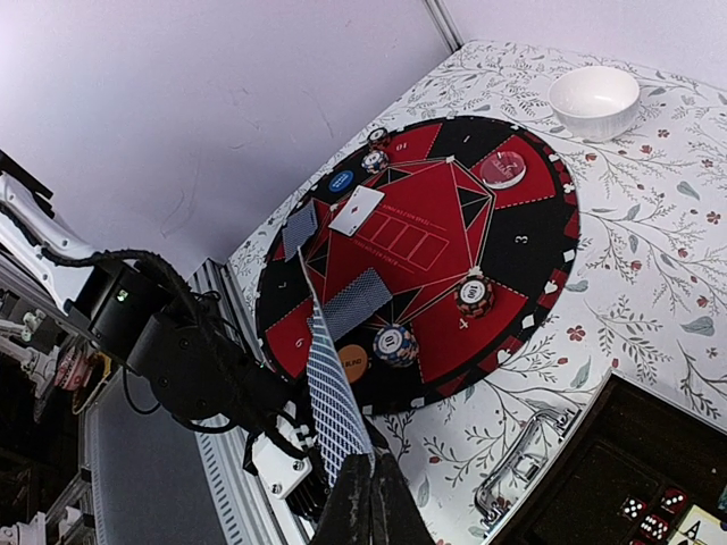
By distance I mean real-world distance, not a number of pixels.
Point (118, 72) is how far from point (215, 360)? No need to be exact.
60 centimeters
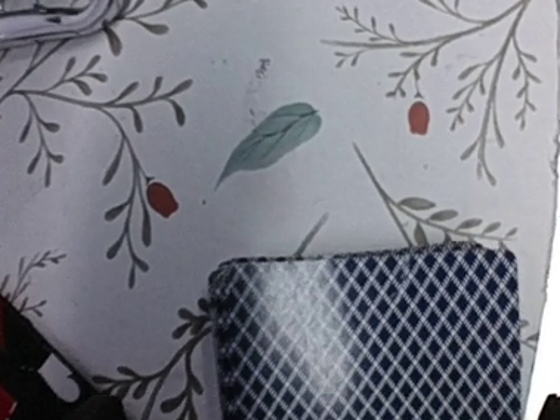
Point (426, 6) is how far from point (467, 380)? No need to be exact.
9 centimeters
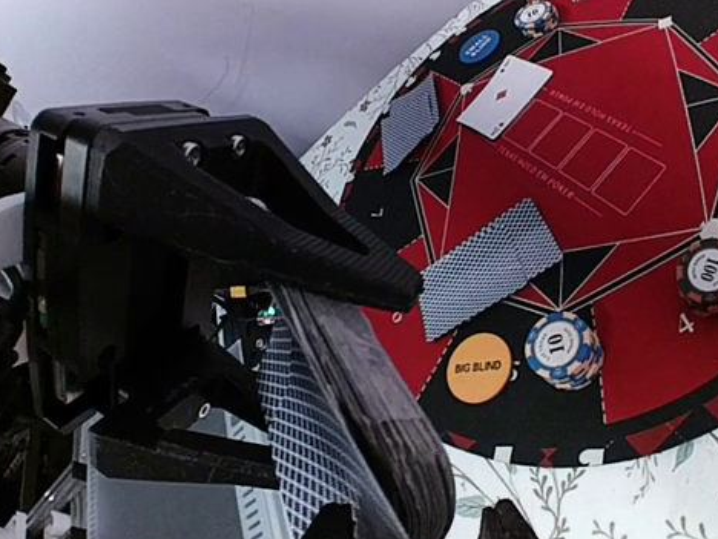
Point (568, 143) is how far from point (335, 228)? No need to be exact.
30 centimeters
